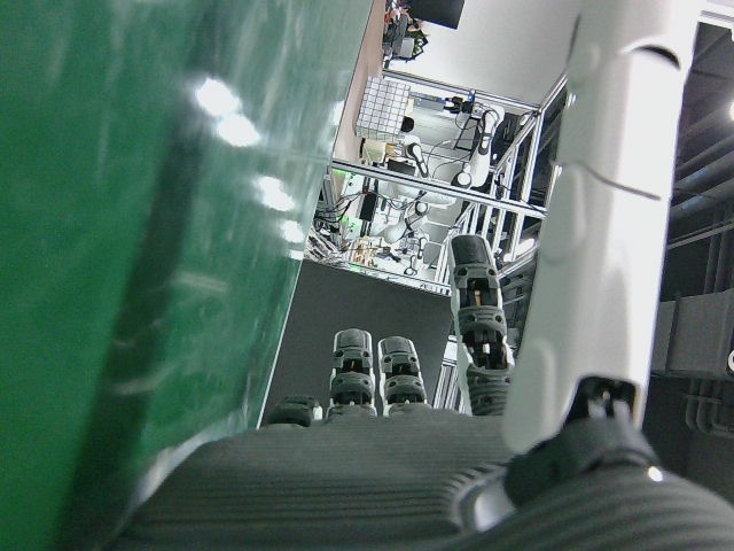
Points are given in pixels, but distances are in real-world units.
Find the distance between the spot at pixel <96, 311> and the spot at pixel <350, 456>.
Approx. 44mm.
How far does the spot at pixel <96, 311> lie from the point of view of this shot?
Approx. 71mm.
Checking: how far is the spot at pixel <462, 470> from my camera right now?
Approx. 80mm.
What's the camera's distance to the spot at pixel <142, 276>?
Approx. 83mm.
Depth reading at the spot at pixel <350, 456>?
Approx. 86mm.
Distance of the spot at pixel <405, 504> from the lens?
Approx. 74mm.
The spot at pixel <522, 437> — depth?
Approx. 74mm.
